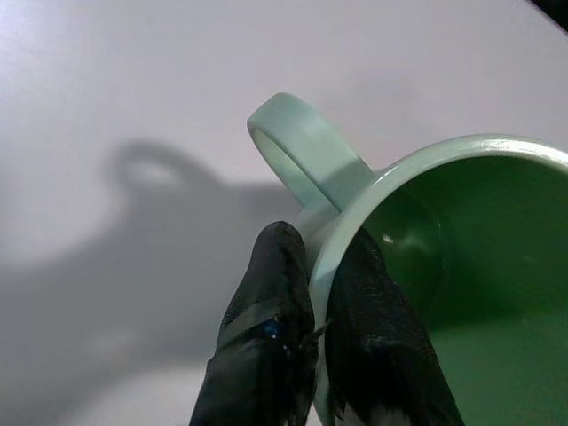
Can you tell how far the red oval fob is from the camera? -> No red oval fob in view.
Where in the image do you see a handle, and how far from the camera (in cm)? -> (298, 146), 8.7cm
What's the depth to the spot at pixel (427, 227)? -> 14.4cm.
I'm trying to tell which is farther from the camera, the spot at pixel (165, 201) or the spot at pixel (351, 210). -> The spot at pixel (165, 201).
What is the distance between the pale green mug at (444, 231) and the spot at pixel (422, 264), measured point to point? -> 1.8cm.
